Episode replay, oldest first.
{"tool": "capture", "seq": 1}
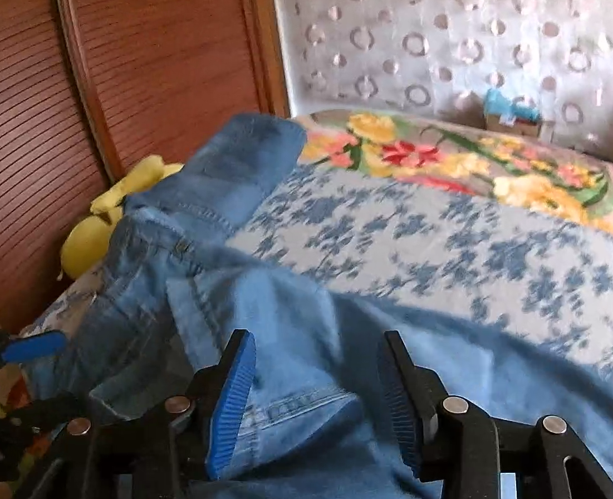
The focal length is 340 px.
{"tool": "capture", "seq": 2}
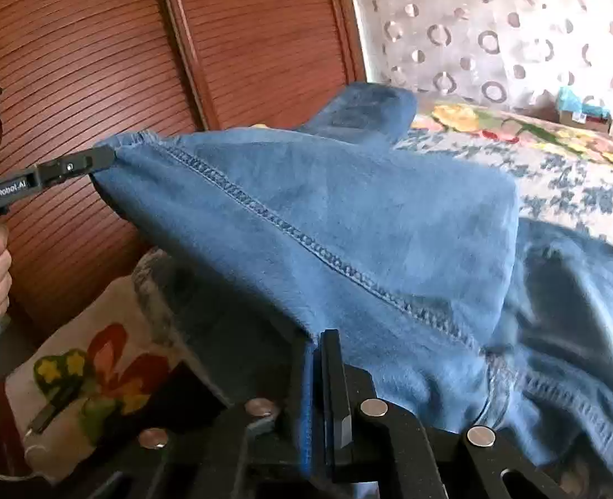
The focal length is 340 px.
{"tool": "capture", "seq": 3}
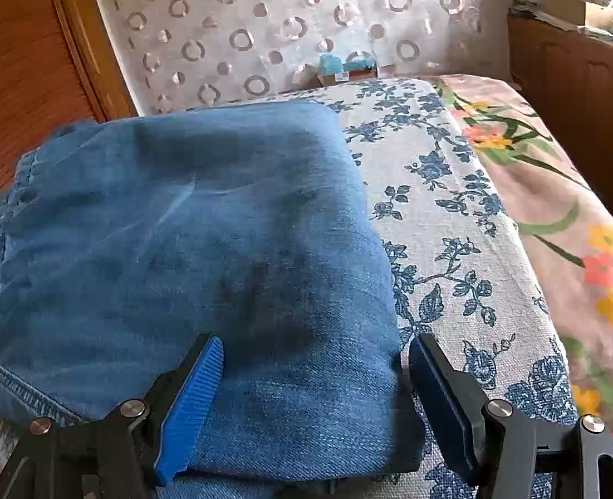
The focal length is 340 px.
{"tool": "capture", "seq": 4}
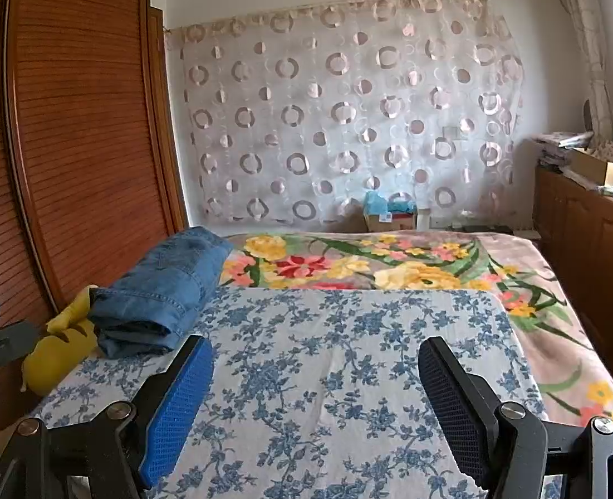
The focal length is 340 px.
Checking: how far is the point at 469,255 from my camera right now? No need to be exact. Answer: It's 1.24 meters away.
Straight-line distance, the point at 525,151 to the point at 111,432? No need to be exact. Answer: Approximately 2.39 meters.
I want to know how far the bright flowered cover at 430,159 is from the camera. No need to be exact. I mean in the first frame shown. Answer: It's roughly 1.02 meters from the lens.
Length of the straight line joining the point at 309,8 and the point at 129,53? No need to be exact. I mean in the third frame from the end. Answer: Straight line: 0.66 meters.
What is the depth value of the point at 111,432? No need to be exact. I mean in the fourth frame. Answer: The point at 111,432 sits about 0.07 meters away.
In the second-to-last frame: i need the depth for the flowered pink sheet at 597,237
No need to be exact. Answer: 0.44 meters, roughly.
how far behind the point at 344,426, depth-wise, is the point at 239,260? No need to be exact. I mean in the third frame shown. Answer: Estimated 0.05 meters.
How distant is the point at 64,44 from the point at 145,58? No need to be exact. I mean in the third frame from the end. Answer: I'd say 0.23 meters.
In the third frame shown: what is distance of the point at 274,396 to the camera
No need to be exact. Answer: The point at 274,396 sits about 0.10 meters away.
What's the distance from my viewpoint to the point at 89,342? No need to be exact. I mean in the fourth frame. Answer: That's 0.65 meters.
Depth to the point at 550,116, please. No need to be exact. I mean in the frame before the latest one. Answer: I'd say 1.30 meters.
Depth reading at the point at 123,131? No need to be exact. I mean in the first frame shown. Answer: It's 0.80 meters away.
